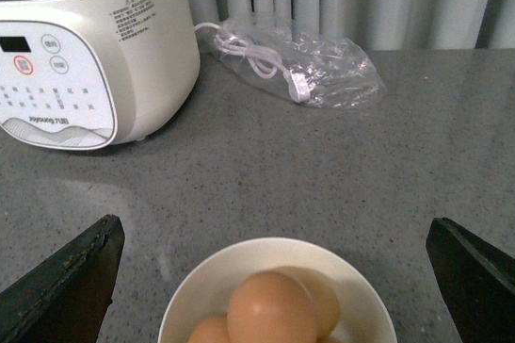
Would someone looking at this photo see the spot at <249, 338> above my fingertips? No
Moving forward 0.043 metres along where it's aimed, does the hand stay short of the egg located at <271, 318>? No
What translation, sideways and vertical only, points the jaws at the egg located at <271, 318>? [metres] 0.006 metres right, then 0.078 metres down
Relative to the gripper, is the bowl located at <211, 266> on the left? Yes
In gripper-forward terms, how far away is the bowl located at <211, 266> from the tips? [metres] 0.082 metres
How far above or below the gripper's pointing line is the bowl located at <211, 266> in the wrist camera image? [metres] 0.107 metres down
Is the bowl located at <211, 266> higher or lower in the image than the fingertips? Lower
